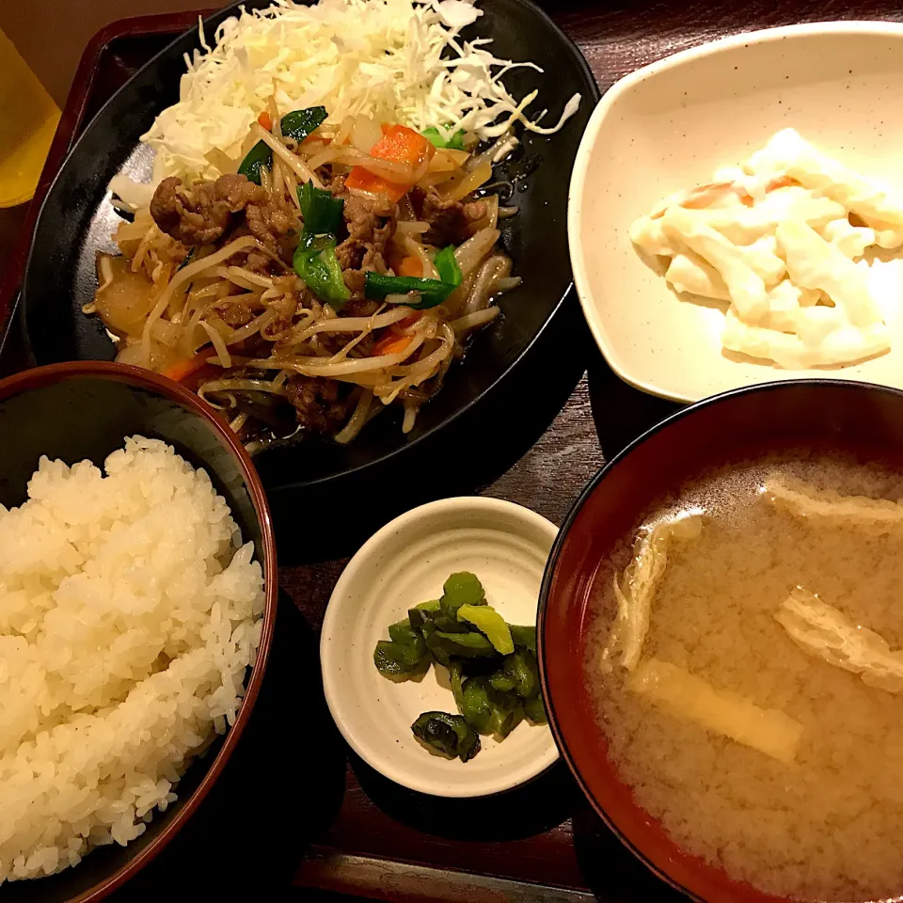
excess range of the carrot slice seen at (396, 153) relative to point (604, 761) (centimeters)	12.0
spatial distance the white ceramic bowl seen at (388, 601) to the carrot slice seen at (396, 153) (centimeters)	16.5
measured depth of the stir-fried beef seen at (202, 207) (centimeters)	45.1
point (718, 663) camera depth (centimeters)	34.4
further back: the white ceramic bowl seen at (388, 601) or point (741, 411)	white ceramic bowl seen at (388, 601)
